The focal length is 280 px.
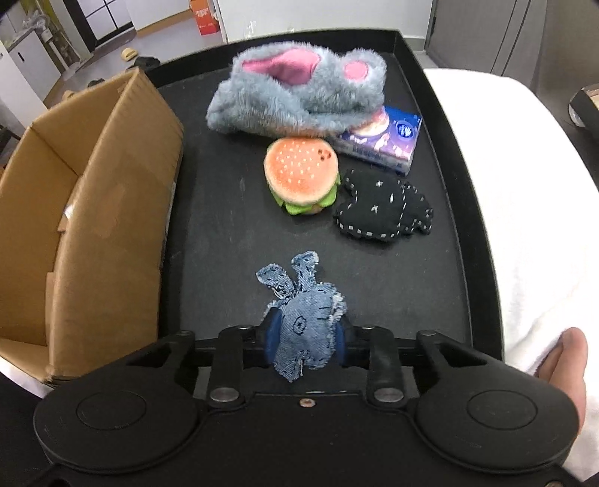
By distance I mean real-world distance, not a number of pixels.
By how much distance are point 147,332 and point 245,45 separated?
0.937ft

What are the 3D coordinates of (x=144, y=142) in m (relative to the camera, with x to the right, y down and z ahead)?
(-0.105, -0.067, 0.149)

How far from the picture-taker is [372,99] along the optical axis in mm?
166

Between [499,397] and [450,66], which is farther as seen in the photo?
[450,66]

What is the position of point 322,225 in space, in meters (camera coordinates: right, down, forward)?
(0.010, -0.014, 0.188)

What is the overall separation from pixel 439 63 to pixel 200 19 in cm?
132.0

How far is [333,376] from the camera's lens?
153 mm

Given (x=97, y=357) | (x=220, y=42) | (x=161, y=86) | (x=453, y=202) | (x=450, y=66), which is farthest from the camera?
(x=220, y=42)

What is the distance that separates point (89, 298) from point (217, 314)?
85mm

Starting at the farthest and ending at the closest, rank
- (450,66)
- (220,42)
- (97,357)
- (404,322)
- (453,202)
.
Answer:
(220,42), (450,66), (453,202), (404,322), (97,357)

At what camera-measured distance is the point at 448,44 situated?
848 millimetres

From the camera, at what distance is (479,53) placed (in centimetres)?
70.1

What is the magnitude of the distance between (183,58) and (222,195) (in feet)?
0.638

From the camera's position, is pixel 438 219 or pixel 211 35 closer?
pixel 438 219

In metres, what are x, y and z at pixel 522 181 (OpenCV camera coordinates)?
(0.180, -0.054, 0.177)

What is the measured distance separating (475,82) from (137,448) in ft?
1.236

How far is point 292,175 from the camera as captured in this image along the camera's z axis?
0.557 ft

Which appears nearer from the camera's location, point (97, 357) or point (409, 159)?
point (97, 357)

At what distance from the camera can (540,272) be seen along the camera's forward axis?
0.506 feet

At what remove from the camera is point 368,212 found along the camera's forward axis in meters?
0.175

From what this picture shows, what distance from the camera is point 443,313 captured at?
0.531 feet

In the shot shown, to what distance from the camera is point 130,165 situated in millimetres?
136

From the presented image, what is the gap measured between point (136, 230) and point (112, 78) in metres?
0.119
